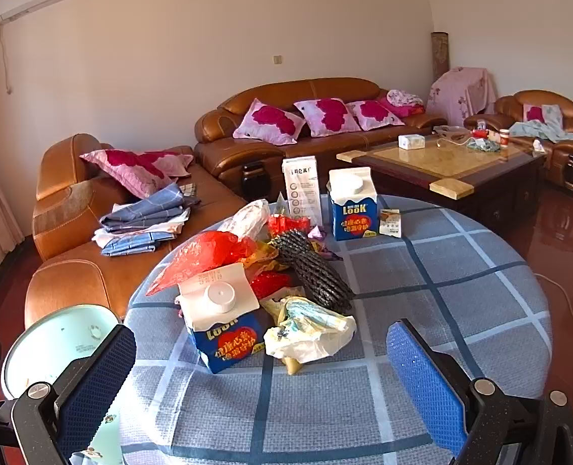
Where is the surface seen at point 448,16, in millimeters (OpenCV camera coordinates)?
(2331, -2961, 3087)

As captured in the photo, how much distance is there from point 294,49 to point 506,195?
95.19 inches

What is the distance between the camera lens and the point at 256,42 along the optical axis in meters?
2.552

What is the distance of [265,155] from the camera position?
2.007m

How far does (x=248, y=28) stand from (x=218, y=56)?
41.6 centimetres

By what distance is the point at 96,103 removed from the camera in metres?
2.114

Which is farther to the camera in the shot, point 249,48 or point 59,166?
point 249,48

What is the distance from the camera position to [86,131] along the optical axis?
2152 millimetres

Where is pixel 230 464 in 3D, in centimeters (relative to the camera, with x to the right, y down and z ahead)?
(-3.9, 18.3, 19.1)

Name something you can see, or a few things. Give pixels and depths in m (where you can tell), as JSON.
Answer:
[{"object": "blue-grey checked cloth", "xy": [438, 290], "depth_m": 0.359}, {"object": "crumpled wrapper", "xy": [308, 330], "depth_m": 0.239}, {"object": "red plastic bag", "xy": [207, 255], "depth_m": 0.284}, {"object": "wooden coffee table", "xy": [454, 164], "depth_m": 1.318}, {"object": "blue LOOK carton", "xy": [225, 330], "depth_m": 0.288}, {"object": "black mesh sleeve", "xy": [313, 267]}]

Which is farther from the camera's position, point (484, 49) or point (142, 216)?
point (484, 49)

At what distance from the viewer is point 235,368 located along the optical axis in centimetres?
29.5

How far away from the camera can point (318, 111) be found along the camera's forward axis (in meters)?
2.471

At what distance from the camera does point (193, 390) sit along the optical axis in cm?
26.0

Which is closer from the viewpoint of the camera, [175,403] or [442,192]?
[175,403]

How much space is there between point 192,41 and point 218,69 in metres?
0.359

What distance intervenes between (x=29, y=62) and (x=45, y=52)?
166 mm

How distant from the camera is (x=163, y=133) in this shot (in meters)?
2.491
